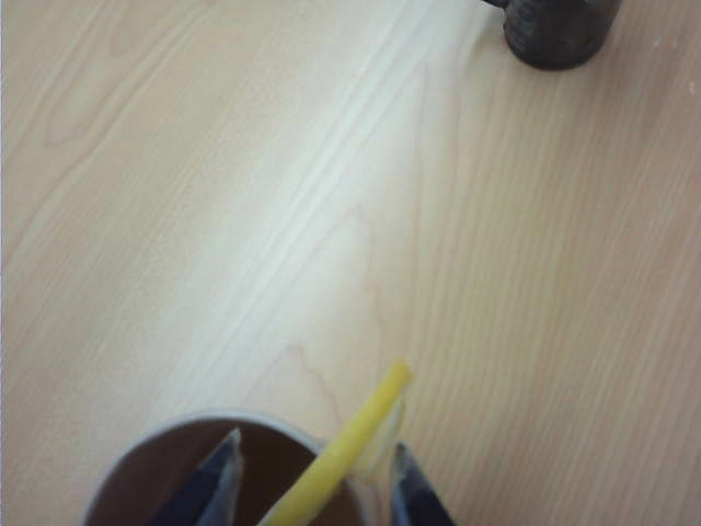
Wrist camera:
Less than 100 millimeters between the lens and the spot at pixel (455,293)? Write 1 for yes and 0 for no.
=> 0
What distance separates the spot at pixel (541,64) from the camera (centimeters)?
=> 24.4 centimeters
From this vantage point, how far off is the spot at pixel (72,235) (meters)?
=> 0.264 meters
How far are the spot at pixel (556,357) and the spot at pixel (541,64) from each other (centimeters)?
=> 14.2 centimeters
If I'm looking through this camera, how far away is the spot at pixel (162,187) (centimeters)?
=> 26.3 centimeters
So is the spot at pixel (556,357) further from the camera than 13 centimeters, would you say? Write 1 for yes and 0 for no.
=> 1
